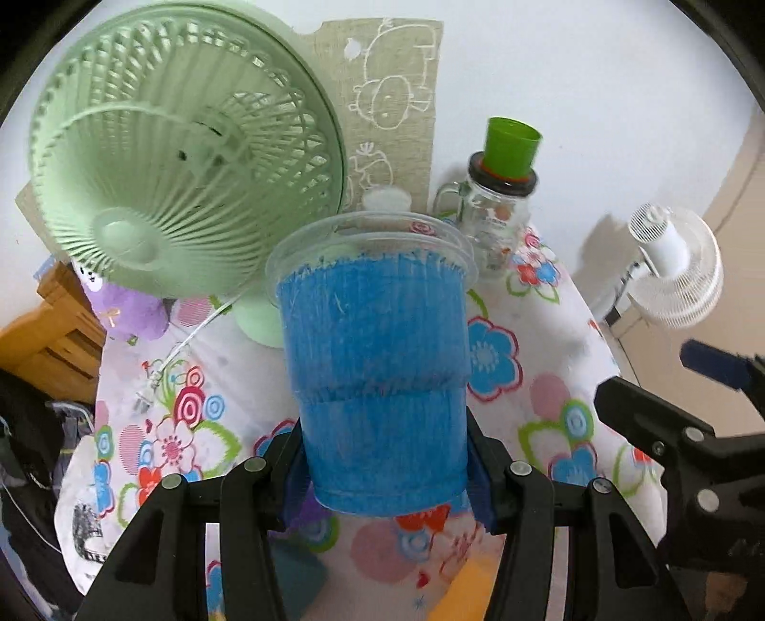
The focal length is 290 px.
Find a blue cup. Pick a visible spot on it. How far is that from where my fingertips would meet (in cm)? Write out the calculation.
Where the fingertips would meet: at (384, 408), depth ≈ 13.1 cm
Blue cup: at (367, 290), depth ≈ 7.2 cm
Ahead = object depth - fingertip depth = 7.2 - 13.1 = -5.9 cm
Right of the fingertips ≈ -0.4 cm
Down from the fingertips ≈ -4.5 cm
Total distance = √(ahead² + right² + down²) = √((-5.9)² + (-0.4)² + (-4.5)²) = 7.4 cm
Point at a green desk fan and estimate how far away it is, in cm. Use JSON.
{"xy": [184, 141], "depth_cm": 6.7}
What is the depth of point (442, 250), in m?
0.081
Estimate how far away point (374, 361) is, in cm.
7.1
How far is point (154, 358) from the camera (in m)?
0.297
